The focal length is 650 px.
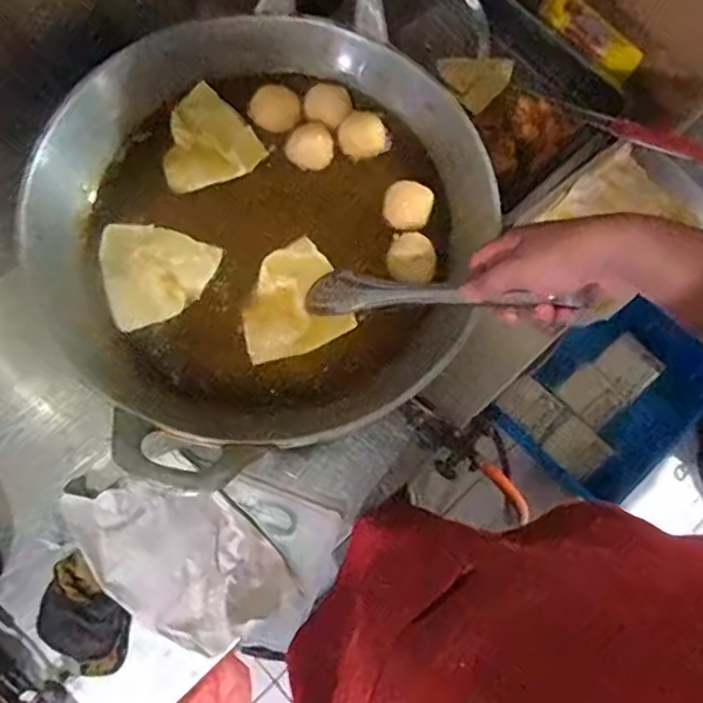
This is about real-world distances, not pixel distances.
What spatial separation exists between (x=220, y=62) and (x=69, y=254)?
270 mm

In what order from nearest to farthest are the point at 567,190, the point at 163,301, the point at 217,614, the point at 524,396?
the point at 163,301 < the point at 217,614 < the point at 567,190 < the point at 524,396

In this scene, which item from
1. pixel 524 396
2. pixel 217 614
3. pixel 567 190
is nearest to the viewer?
pixel 217 614

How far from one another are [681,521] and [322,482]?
108.7cm

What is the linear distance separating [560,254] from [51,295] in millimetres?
462

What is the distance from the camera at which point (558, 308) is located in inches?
20.21

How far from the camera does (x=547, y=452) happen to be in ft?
4.737

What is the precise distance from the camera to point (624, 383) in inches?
59.85

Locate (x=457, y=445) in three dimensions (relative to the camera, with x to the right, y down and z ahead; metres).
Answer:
(0.127, 0.113, 0.786)

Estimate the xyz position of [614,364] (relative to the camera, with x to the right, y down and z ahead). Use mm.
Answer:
(606, 30, 1515)

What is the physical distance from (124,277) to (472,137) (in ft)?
1.251

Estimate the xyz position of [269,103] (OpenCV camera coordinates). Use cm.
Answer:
(-9.2, -27.6, 73.4)

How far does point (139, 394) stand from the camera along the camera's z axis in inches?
24.71

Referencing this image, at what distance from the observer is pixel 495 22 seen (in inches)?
38.67

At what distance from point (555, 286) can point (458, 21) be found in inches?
25.47

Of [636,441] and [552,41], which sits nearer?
[552,41]

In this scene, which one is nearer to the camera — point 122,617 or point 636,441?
point 122,617

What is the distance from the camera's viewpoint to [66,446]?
84.7 centimetres

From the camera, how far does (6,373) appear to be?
88.0 centimetres

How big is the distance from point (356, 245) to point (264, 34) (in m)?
0.253

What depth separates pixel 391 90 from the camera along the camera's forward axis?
0.711m

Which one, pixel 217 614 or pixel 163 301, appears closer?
pixel 163 301

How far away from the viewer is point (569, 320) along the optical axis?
51.5cm
